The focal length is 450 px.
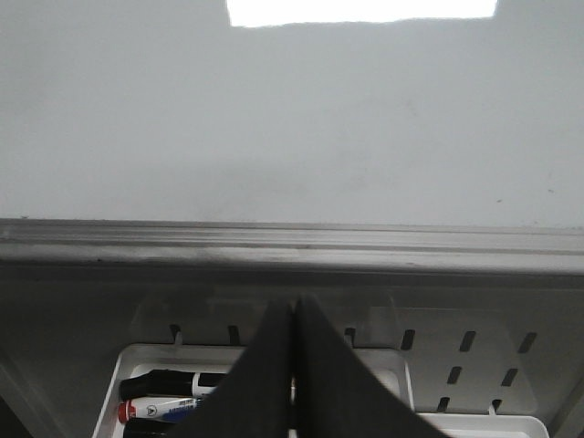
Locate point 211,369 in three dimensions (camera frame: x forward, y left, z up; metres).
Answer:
(0.311, 0.058, -0.111)

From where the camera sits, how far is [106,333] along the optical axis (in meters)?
0.314

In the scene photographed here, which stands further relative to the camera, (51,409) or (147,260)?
(51,409)

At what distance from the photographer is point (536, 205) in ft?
0.620

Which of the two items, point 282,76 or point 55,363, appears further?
point 55,363

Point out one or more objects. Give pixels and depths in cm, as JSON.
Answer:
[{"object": "white tray", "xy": [383, 366], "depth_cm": 31.4}, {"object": "perforated holder", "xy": [474, 357], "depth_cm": 30.8}]

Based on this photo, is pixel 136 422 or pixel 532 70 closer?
pixel 532 70

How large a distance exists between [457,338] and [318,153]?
175 millimetres

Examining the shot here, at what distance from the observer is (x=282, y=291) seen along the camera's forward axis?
0.676 feet

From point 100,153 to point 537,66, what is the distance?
196 millimetres

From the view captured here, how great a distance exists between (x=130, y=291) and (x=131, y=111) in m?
0.124

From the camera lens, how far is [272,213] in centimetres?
20.0

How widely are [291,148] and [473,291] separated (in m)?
0.117

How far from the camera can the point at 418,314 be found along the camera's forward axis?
0.912 ft

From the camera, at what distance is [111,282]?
207 millimetres

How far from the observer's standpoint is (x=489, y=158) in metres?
0.191

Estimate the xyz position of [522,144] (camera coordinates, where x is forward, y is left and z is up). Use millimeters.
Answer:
(190, -96, 27)

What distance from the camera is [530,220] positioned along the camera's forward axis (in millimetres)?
188
